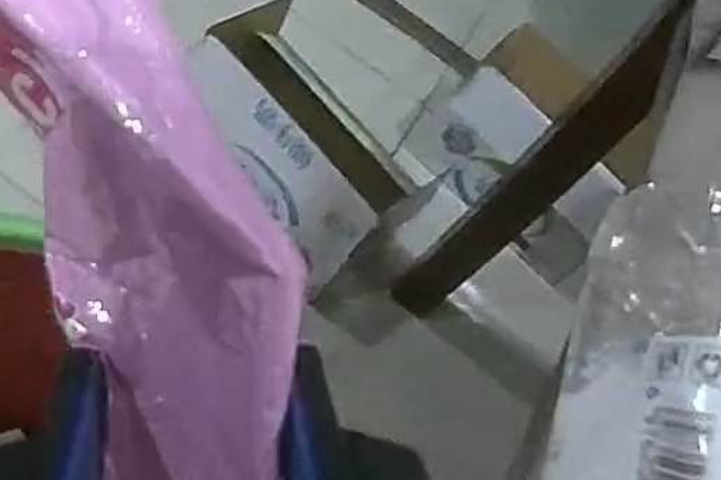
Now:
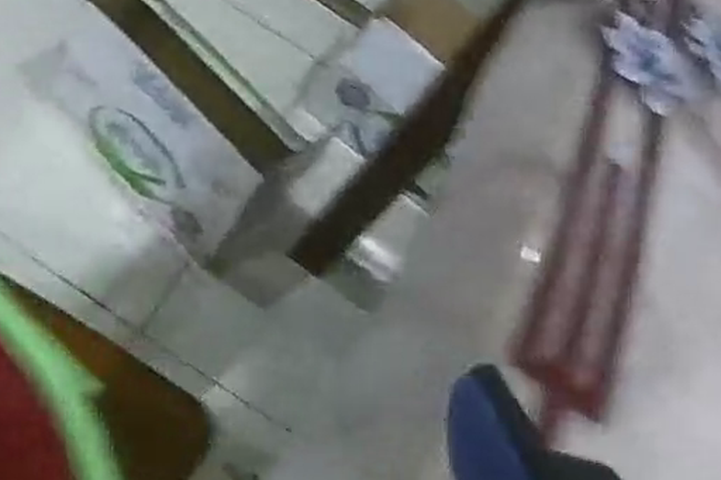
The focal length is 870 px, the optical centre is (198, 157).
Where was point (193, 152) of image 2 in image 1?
[310, 190]
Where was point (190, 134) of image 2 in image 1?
[309, 172]
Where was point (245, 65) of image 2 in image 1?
[358, 106]
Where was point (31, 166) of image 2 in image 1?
hidden
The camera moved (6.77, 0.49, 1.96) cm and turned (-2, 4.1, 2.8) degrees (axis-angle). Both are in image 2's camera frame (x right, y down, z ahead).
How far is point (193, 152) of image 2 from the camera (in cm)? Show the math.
Same point in image 1: (310, 190)
Lens distortion: small
Without the rotation = (310, 190) rotated by (2, -4.1, -2.8) degrees = (248, 156)
Parallax in x = 248 − 193 = 55 px
Pixels from centre = 248 − 198 = 50 px
Depth = (focal length × move right − pixels from centre × move ahead) / parallax = (870 × 6.77 − 50 × 1.96) / 55 = (5889.9 − 98) / 55 = 5791.9 / 55 = 105.3 cm
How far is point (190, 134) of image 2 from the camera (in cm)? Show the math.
Same point in image 1: (309, 172)
Lens distortion: small
Without the rotation = (309, 172) rotated by (2, -4.1, -2.8) degrees = (246, 138)
Parallax in x = 246 − 190 = 56 px
Pixels from centre = 246 − 198 = 48 px
Depth = (focal length × move right − pixels from centre × move ahead) / parallax = (870 × 6.77 − 48 × 1.96) / 56 = (5889.9 − 94.08) / 56 = 5795.82 / 56 = 103.5 cm
